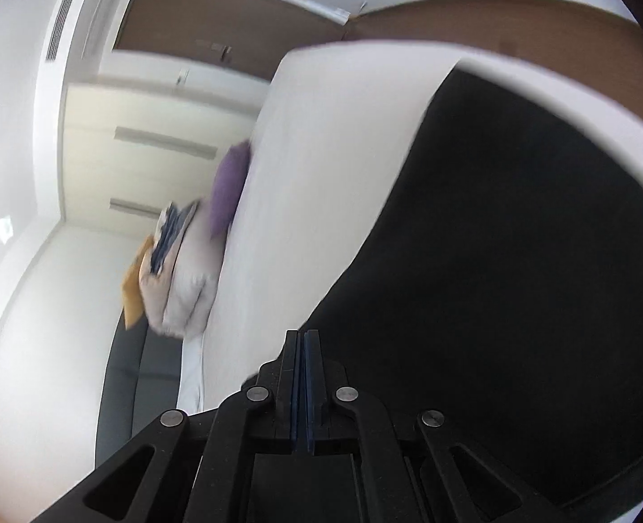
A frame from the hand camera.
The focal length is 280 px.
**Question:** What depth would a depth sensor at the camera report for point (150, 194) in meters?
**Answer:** Its depth is about 2.12 m.

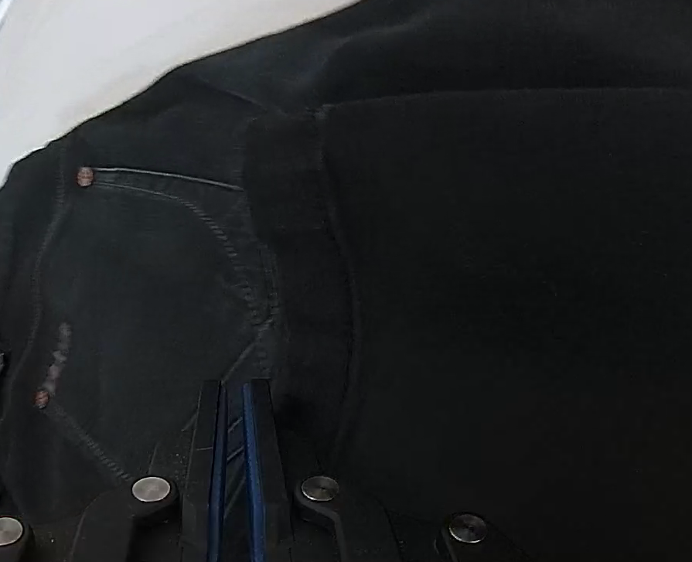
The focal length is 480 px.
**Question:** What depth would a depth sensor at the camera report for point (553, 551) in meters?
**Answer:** Its depth is about 0.11 m.

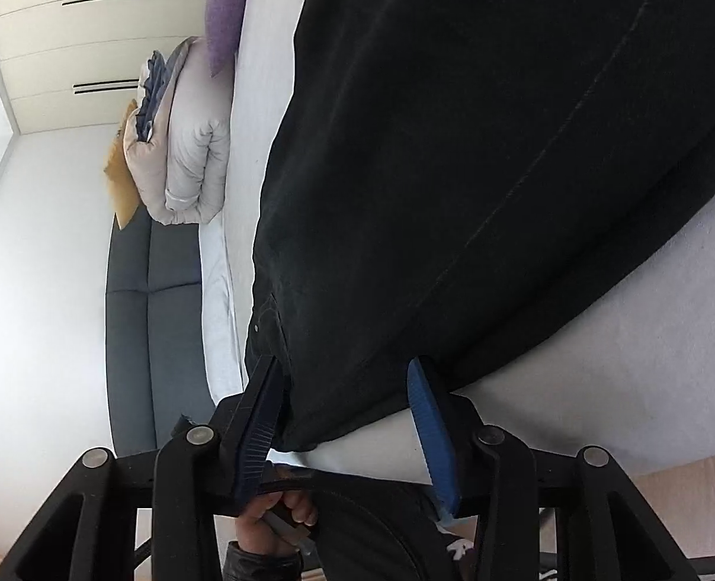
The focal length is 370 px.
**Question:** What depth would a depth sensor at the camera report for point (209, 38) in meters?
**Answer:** Its depth is about 0.79 m.

